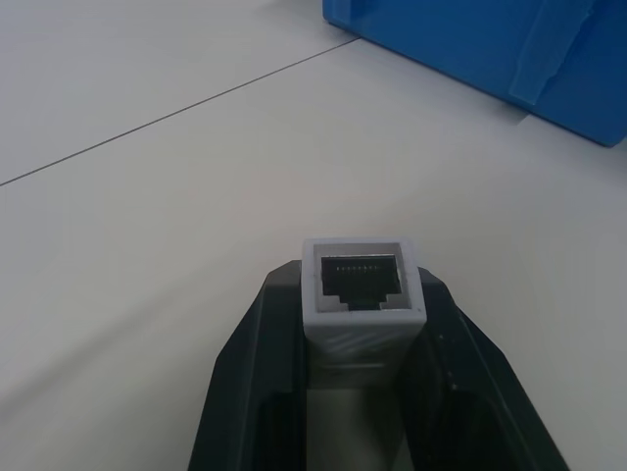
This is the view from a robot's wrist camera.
Query: Where in the image do you see the white coupler, and how far from the camera (in cm)? Don't guess: give 'n/a' if it isn't shown.
Result: (363, 287), 6.8 cm
